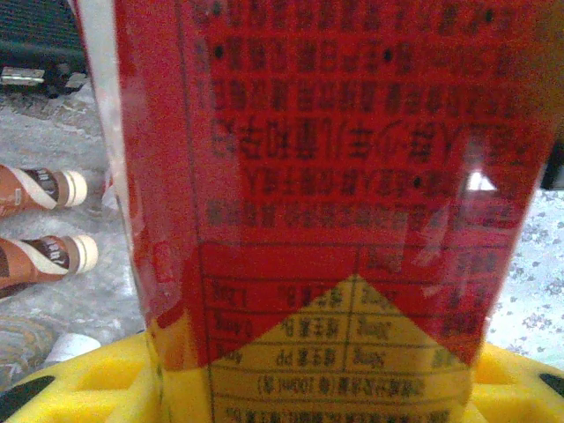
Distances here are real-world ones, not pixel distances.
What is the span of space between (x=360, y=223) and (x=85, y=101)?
427 millimetres

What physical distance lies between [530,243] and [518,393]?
26.70 inches

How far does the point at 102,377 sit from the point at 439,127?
7.6 centimetres

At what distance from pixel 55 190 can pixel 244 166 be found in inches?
12.03

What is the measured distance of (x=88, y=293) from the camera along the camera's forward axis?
11.99 inches

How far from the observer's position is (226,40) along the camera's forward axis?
42mm

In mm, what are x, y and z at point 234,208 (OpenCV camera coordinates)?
(-7, 0, 46)

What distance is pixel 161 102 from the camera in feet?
0.147

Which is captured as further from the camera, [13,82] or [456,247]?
[13,82]

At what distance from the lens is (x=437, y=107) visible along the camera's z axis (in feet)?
0.142

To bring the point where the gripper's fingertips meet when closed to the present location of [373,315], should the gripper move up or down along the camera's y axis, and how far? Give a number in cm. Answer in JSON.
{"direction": "up", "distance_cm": 2.0}

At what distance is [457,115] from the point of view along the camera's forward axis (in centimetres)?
4.3

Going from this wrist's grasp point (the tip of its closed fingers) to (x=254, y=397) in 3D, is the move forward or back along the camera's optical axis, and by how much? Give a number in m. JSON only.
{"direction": "back", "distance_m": 0.041}

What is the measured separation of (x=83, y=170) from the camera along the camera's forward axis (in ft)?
1.139

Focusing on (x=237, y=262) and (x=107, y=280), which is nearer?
(x=237, y=262)

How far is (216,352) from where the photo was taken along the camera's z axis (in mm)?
51

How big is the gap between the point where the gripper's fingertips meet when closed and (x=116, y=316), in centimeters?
27.8

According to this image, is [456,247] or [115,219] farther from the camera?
[115,219]

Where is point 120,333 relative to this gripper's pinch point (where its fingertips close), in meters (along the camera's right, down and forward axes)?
(-0.152, 0.075, 0.218)

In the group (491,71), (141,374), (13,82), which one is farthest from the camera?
(13,82)

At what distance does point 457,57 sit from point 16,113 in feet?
1.306

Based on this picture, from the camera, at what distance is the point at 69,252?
0.898ft

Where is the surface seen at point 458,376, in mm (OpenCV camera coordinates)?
(26, 25, 52)

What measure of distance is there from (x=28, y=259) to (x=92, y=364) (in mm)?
229

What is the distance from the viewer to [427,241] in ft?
0.152

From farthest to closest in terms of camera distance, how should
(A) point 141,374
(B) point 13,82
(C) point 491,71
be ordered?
(B) point 13,82 > (A) point 141,374 > (C) point 491,71

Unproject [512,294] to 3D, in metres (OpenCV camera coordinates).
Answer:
(0.428, 0.157, 0.647)
